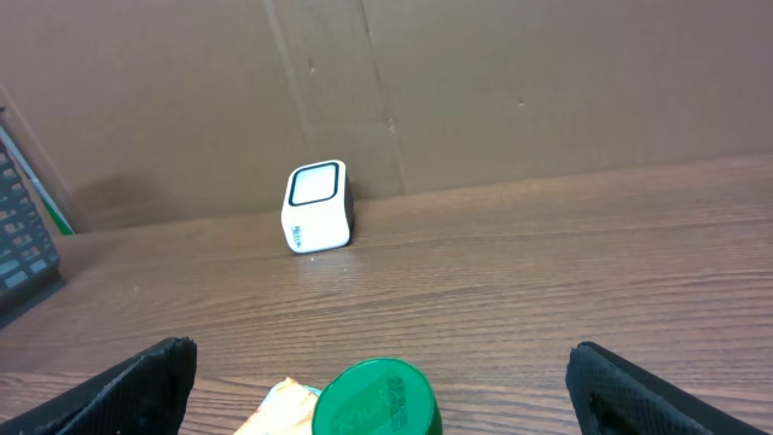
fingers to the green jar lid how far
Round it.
About 13 cm.
